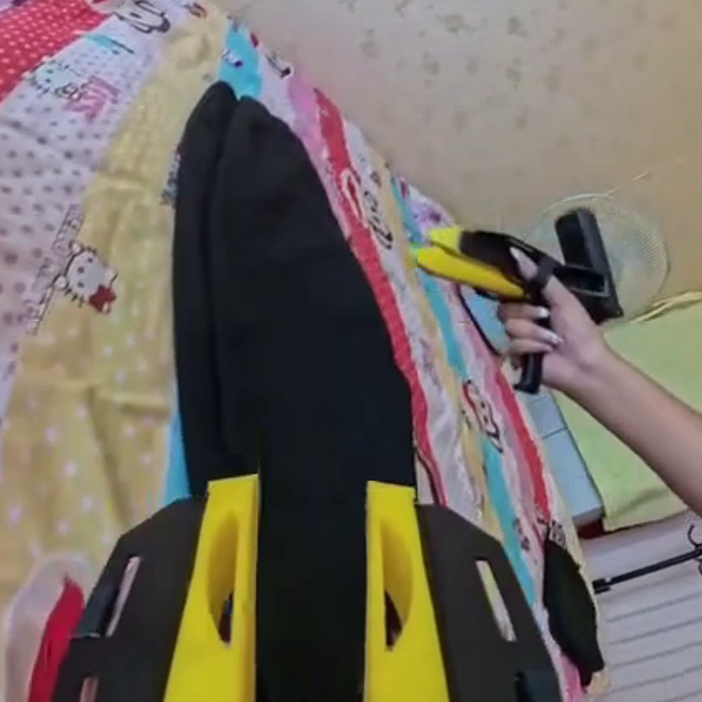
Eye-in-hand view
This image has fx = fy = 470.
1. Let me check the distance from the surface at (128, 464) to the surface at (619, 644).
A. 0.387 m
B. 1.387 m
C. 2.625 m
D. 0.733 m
C.
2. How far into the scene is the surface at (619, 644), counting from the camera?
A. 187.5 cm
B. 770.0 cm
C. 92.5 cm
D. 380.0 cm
A.
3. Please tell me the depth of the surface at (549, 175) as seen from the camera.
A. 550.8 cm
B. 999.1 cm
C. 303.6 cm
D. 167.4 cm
D.
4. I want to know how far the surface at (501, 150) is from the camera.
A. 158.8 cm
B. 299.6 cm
A.
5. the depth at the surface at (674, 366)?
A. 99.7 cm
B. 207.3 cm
B.
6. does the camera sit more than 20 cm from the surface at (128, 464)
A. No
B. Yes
B.
